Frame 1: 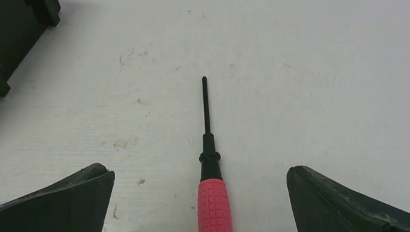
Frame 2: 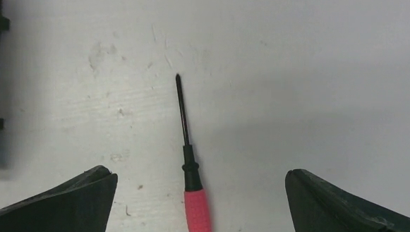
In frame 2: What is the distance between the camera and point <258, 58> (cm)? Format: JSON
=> {"value_cm": 28.5}
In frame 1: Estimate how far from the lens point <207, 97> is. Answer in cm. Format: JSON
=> {"value_cm": 27.0}
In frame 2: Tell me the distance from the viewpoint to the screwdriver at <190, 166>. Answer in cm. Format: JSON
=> {"value_cm": 28.1}
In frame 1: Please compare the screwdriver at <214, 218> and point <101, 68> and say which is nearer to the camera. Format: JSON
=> {"value": "screwdriver at <214, 218>"}
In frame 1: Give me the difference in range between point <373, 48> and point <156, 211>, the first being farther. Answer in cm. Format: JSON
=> {"value_cm": 11.4}
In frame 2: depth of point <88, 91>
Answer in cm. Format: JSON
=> {"value_cm": 28.4}
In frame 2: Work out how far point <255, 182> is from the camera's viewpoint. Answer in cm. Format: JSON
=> {"value_cm": 29.3}
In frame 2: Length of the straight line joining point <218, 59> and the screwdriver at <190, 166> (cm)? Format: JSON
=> {"value_cm": 10.2}
